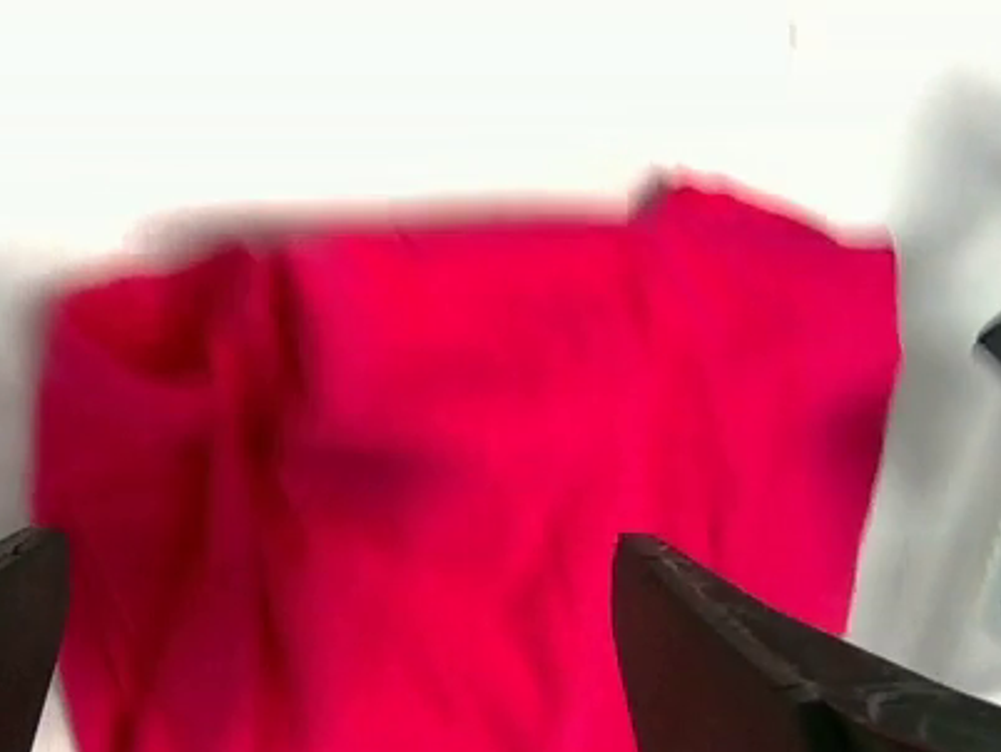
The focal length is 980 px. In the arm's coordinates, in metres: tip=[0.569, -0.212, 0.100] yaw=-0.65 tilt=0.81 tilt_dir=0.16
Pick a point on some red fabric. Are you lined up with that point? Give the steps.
Red fabric: at (347, 459)
Spot straight below the gripper: (171, 447)
Offset right in the picture ≈ 0.031 m
Offset up in the picture ≈ -0.004 m
Picture right, in the arm's axes = (cos(yaw), sin(yaw)) = (cos(-0.65), sin(-0.65)) = (0.796, -0.605)
Picture up, in the arm's axes = (-sin(yaw), cos(yaw)) = (0.605, 0.796)
Move = offset right × picture right + offset up × picture up = 0.031 × (0.796, -0.605) + (-0.004) × (0.605, 0.796) = (0.022, -0.022) m
Target = tip + move = (0.569, -0.212) + (0.022, -0.022) = (0.591, -0.234) m
Length of the move = √(0.022² + (-0.022)²) = 0.031 m
Lined up (within 0.02 m)? 0.031 ≥ 0.02, so no
